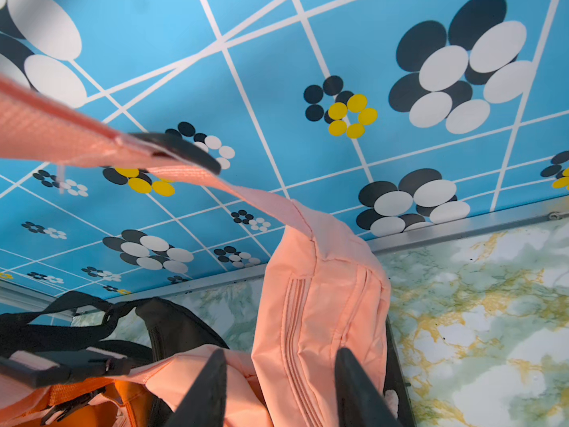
**Question:** Relative to the spot at pixel (264, 98), how far back does the spot at pixel (7, 204) sit?
**Answer:** 138 mm.

**Question:** Estimate the depth separation of the spot at pixel (440, 317) relative to the spot at pixel (526, 82).
**Answer:** 89 mm.

**Question:** 200 mm — is the spot at pixel (500, 279) closer than that to the camera? Yes or no?
**Answer:** No.

**Question:** what depth is the spot at pixel (210, 40) at
**Answer:** 244 mm.

**Question:** I'd like to know the distance between the spot at pixel (440, 317) and the spot at pixel (529, 330).
**Answer:** 87 mm.

**Question:** I need the actual distance from the spot at pixel (500, 279) to the spot at pixel (7, 204), not the on-screen one.
**Answer:** 747 mm.

